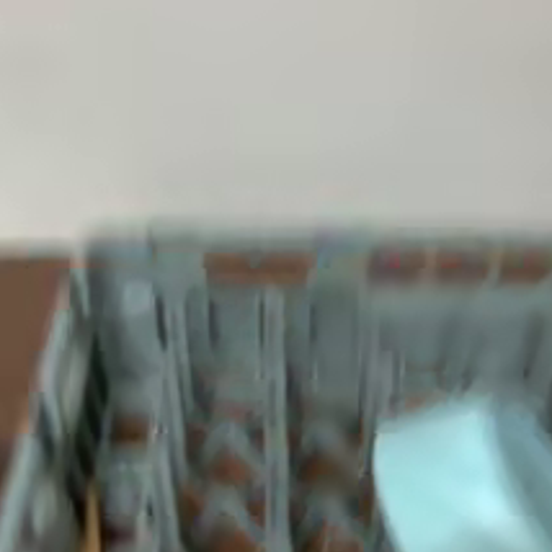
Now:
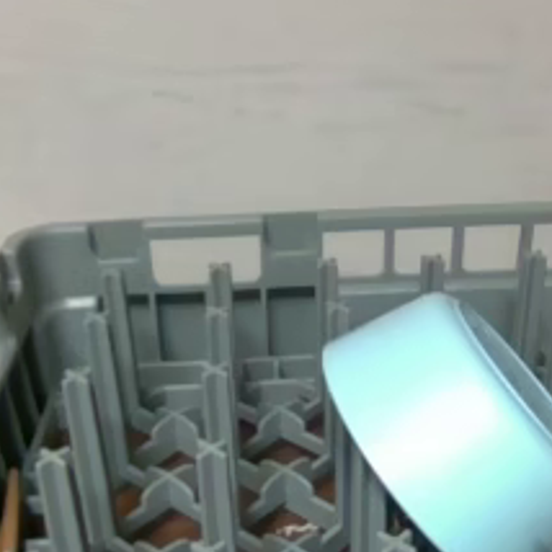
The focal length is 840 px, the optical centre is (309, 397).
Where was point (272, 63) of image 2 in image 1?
[326, 46]
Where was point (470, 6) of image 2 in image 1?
[530, 0]
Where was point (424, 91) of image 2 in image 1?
[474, 79]
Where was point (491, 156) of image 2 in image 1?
[533, 142]
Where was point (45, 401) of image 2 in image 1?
[107, 395]
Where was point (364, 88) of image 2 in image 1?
[416, 75]
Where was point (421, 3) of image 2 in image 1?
out of view
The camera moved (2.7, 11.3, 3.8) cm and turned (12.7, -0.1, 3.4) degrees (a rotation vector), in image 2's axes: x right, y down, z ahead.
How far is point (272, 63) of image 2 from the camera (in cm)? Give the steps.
Same point in image 1: (326, 46)
Lens distortion: small
With the camera's turn undone = (326, 46) rotated by (-12.7, 0.1, -3.4) degrees = (312, 249)
Shift in y = 249 - 63 = 186 px
Pixels from centre = 249 - 397 = -148 px
Depth = (focal length * move down - pixels from centre * move ahead) / shift = (840 * 11.3 - (-148) * 3.8) / 186 = (9492 - (-562.4)) / 186 = 10054.4 / 186 = 54.1 cm
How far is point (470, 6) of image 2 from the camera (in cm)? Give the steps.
Same point in image 1: (530, 0)
Lens distortion: small
With the camera's turn undone = (530, 0) rotated by (-12.7, 0.1, -3.4) degrees = (498, 198)
Shift in y = 198 - 6 = 192 px
Pixels from centre = 198 - 397 = -199 px
Depth = (focal length * move down - pixels from centre * move ahead) / shift = (840 * 11.3 - (-199) * 3.8) / 192 = (9492 - (-756.2)) / 192 = 10248.2 / 192 = 53.4 cm
